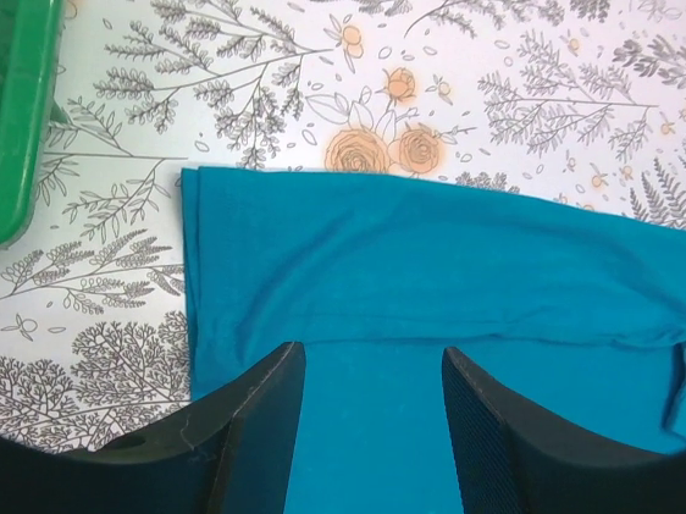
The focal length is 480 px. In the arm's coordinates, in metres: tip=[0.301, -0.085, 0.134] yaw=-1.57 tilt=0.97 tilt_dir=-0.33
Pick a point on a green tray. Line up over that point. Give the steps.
Green tray: at (26, 25)
Where the gripper would land: (280, 334)
Offset right in the picture ≈ -0.102 m
Offset up in the picture ≈ 0.109 m
Picture right, in the arm's axes = (cos(yaw), sin(yaw)) = (cos(-1.57), sin(-1.57)) = (0.001, -1.000)
Picture up, in the arm's axes = (-sin(yaw), cos(yaw)) = (1.000, 0.001)
Move = offset right · picture right + offset up · picture up = -0.102 · (0.001, -1.000) + 0.109 · (1.000, 0.001) = (0.109, 0.102) m
Target = tip + move = (0.301, -0.085) + (0.109, 0.102) = (0.410, 0.017) m
Distance to move = √(0.109² + 0.102²) = 0.149 m
Already lined up (within 0.02 m)? 0.149 ≥ 0.02, so no
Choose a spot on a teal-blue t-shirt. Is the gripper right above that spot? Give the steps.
Teal-blue t-shirt: at (631, 326)
Where the gripper would land: (280, 334)
Offset right in the picture ≈ 0.260 m
Offset up in the picture ≈ 0.002 m
Picture right, in the arm's axes = (cos(yaw), sin(yaw)) = (cos(-1.57), sin(-1.57)) = (0.001, -1.000)
Picture up, in the arm's axes = (-sin(yaw), cos(yaw)) = (1.000, 0.001)
Move = offset right · picture right + offset up · picture up = 0.260 · (0.001, -1.000) + 0.002 · (1.000, 0.001) = (0.002, -0.260) m
Target = tip + move = (0.301, -0.085) + (0.002, -0.260) = (0.303, -0.345) m
Distance to move = √(0.002² + (-0.260)²) = 0.260 m
Lined up (within 0.02 m)? 0.260 ≥ 0.02, so no
